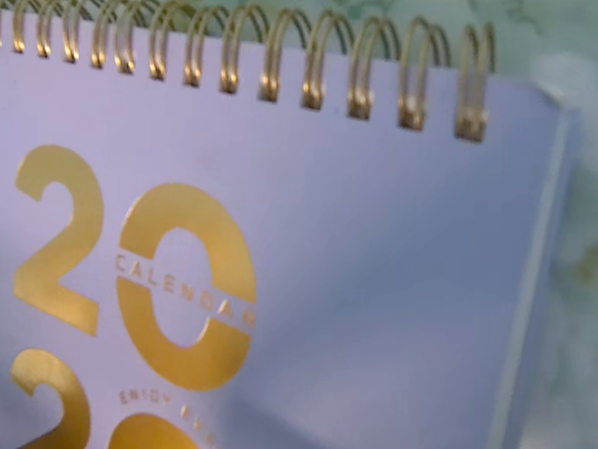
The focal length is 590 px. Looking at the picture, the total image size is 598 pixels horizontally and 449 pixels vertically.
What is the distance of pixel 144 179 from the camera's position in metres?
0.11

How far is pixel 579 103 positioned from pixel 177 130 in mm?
65

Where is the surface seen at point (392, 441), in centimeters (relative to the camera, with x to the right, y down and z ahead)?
(1.5, 3.1, 9.3)

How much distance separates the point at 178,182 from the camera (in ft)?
0.35

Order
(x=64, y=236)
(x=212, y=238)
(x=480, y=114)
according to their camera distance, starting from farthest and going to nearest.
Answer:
(x=64, y=236)
(x=212, y=238)
(x=480, y=114)

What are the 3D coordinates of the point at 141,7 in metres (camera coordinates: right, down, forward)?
(-0.032, -0.042, 0.119)

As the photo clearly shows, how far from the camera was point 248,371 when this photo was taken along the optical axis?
10.5 cm

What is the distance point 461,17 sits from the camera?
0.09 metres

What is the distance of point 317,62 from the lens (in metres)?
0.09

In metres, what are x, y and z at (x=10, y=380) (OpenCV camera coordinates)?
(-0.071, 0.036, 0.143)

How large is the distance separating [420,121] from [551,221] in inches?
0.88

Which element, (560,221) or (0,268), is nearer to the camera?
(560,221)

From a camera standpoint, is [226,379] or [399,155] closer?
[399,155]

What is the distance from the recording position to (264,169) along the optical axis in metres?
0.10

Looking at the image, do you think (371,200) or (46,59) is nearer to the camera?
(371,200)

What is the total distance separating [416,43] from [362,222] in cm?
2.9

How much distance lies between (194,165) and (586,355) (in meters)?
0.07

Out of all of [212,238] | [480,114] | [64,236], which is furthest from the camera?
[64,236]

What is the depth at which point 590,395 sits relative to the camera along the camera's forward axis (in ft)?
0.29

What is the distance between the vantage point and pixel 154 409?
0.12 m

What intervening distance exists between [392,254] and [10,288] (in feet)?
0.32

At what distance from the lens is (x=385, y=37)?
98 mm
